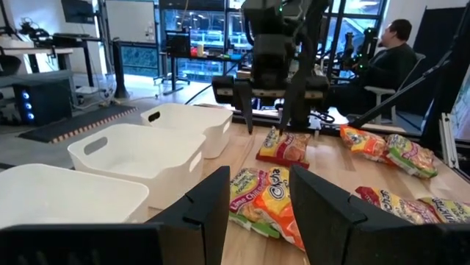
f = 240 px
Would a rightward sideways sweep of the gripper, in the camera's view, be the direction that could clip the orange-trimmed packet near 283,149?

Yes.

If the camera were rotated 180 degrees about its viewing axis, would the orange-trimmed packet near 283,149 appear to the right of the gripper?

No.

